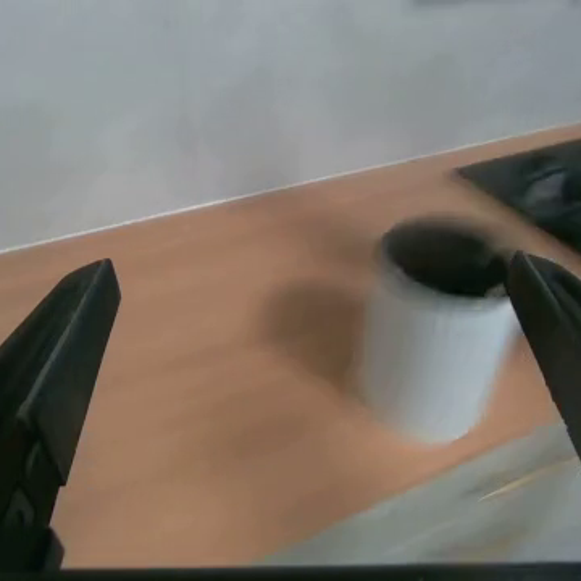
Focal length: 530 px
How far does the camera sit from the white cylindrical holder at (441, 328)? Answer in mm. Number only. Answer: 473
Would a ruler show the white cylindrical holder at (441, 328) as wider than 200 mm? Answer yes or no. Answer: no
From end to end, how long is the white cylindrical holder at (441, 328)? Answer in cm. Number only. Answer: 23.5
